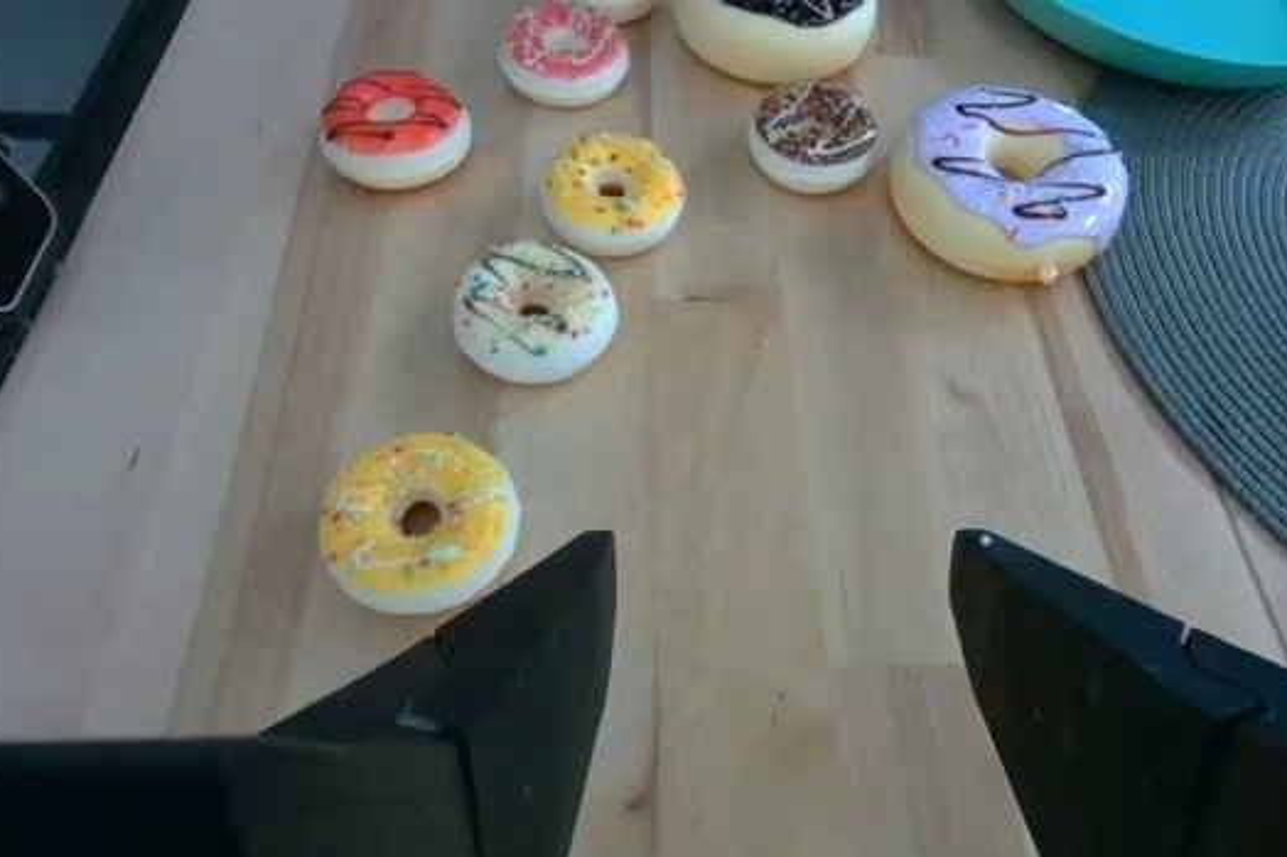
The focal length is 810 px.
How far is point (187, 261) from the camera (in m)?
0.26
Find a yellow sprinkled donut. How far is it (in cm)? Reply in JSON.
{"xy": [612, 192], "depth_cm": 27.6}
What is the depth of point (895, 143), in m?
0.32
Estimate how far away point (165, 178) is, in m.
0.27
